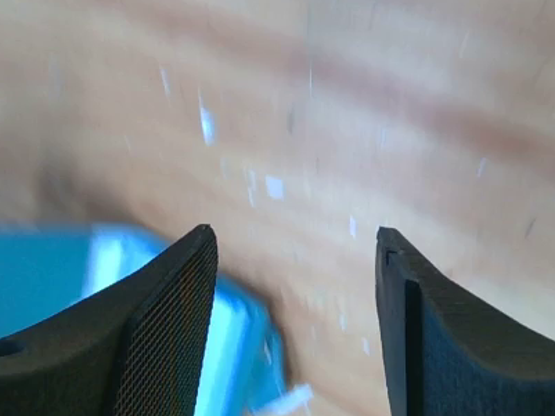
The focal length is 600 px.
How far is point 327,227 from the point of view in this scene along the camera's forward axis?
25.7 cm

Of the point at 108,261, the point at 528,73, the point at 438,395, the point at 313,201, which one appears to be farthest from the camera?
the point at 108,261

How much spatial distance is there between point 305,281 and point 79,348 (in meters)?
0.198

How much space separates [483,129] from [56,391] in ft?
0.608

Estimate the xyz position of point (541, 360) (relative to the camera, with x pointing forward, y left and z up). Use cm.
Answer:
(6.8, -3.1, -1.8)

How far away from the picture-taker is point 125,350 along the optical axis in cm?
8.3

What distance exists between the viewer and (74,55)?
0.298 m

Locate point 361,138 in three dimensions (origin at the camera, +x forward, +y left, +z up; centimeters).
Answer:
(23.7, -3.4, 2.8)

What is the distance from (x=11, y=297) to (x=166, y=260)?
19.8cm

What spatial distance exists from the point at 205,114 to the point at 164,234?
6.9cm

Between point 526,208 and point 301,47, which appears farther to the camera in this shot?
point 301,47

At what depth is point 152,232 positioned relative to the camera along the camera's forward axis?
0.307 m

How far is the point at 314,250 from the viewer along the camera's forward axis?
0.264 metres

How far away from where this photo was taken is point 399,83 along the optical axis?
0.223 metres

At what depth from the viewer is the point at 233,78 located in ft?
0.846

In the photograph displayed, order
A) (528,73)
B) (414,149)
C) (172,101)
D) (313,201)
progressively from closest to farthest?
(528,73)
(414,149)
(313,201)
(172,101)

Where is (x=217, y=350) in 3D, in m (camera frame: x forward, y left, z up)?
(0.289, 0.027, -0.067)

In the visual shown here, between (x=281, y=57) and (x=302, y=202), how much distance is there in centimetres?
6.3

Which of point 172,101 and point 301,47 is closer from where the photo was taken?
point 301,47

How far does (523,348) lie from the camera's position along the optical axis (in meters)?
0.073

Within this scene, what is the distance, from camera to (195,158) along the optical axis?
0.280 metres

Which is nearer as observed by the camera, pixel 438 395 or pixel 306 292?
pixel 438 395

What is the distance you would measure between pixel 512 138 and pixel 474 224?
0.120 feet
